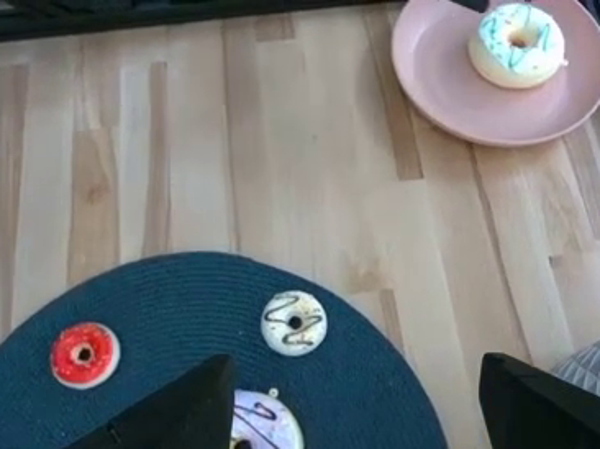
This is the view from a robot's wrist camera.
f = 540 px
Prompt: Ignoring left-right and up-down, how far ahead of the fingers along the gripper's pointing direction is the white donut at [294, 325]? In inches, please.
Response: 10.7 inches

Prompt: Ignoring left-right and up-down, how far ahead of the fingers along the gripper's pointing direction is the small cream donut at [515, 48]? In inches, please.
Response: 15.8 inches

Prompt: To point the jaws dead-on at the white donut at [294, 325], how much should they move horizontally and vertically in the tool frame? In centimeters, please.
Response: Left: 2.9 centimeters; down: 10.9 centimeters

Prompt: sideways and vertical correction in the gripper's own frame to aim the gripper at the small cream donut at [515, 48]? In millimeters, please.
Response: Right: 157 millimeters; up: 91 millimeters

